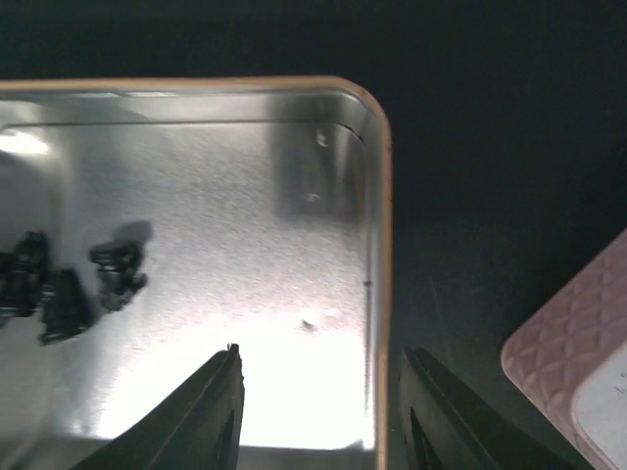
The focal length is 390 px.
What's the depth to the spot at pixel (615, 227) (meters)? 0.170 meters
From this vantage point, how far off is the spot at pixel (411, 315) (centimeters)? 17.5 centimeters
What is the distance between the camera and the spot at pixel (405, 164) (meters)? 0.173 meters
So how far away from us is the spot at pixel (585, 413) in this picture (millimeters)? 124 millimeters
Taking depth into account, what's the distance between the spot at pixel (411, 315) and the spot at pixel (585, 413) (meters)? 0.070 meters
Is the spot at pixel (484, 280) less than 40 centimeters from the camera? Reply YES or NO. YES
